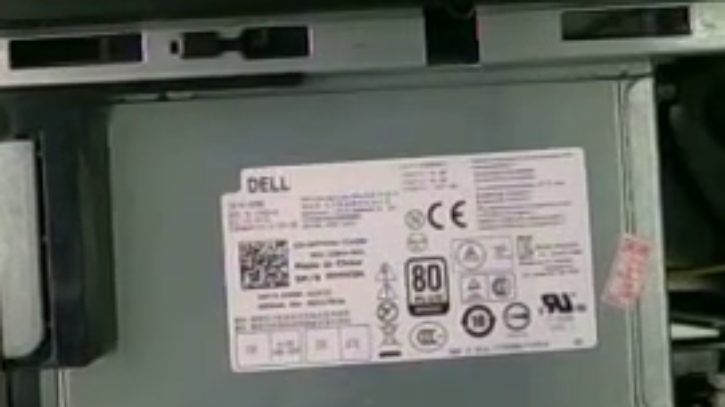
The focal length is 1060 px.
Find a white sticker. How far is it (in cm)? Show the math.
Position in the image: (421, 258)
Opposite edges: (225, 271), (588, 248)
Span in pixels = sqrt((588 - 225)**2 + (271 - 248)**2) = 364 px
True span ~ 7.7 cm
Depth = focal length * true span / span in pixels = 1060 * 7.7 / 364 = 22.4 cm
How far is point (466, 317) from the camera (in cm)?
22.3
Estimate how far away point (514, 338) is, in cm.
22.3
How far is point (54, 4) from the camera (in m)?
0.210
